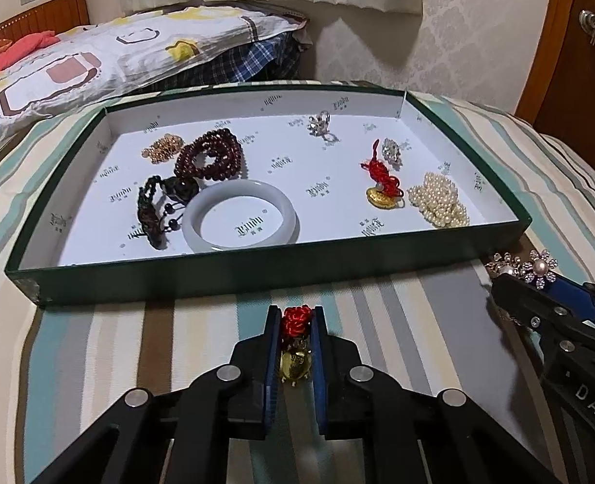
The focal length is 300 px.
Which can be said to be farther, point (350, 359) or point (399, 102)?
point (399, 102)

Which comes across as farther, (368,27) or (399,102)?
(368,27)

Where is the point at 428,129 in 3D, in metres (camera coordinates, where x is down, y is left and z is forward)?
(-0.113, -0.132, 0.265)

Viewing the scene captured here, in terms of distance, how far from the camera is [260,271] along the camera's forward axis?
0.138m

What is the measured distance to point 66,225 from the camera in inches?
6.77

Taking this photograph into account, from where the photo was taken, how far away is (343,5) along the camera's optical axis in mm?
704

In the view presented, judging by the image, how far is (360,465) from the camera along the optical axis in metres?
0.097

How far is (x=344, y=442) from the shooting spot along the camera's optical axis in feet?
0.343

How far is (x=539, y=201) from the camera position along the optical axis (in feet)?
0.777

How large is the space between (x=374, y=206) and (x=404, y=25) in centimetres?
79.2

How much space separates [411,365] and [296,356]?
59 mm

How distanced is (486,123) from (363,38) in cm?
61.5

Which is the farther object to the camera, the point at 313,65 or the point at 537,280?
the point at 313,65

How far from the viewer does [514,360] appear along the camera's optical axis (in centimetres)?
12.9

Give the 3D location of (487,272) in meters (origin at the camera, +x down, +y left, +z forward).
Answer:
(0.020, -0.127, 0.171)

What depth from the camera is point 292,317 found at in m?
0.115

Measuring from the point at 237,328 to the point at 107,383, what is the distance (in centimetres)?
7.3

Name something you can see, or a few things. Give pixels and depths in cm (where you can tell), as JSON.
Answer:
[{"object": "shallow dark-green cardboard tray", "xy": [248, 276], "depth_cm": 14.1}, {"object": "cream pearl strand", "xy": [440, 199]}, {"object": "pale jade bangle", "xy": [241, 216]}, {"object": "gold pendant", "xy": [296, 365], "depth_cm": 11.8}]
